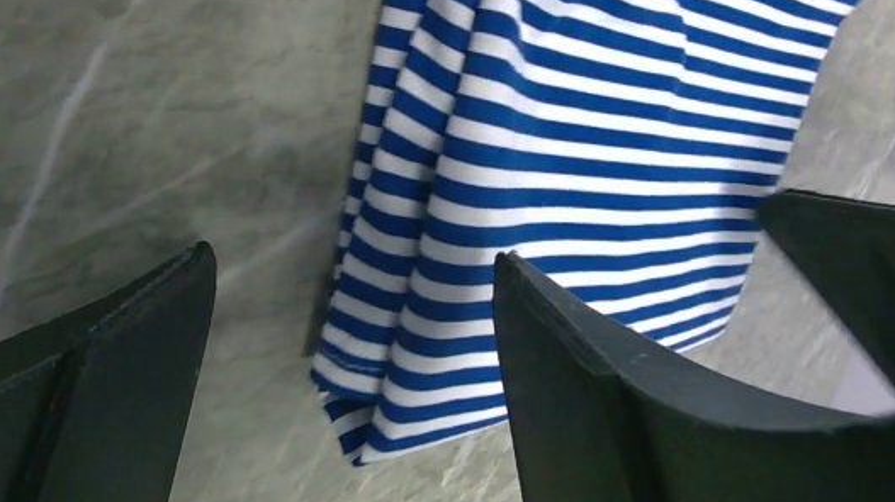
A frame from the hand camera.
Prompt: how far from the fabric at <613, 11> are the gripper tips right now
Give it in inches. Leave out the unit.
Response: 4

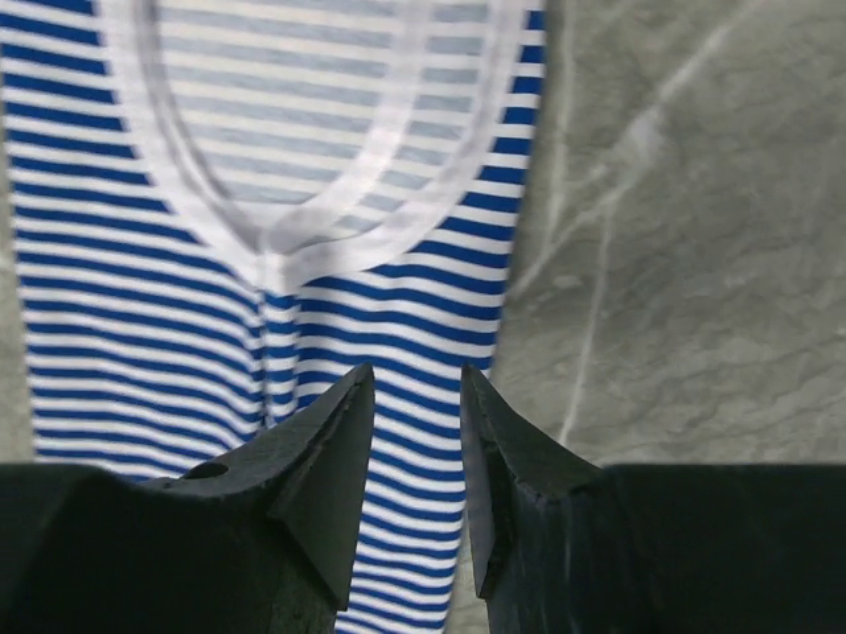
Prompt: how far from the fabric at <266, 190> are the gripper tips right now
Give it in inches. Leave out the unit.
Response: 4

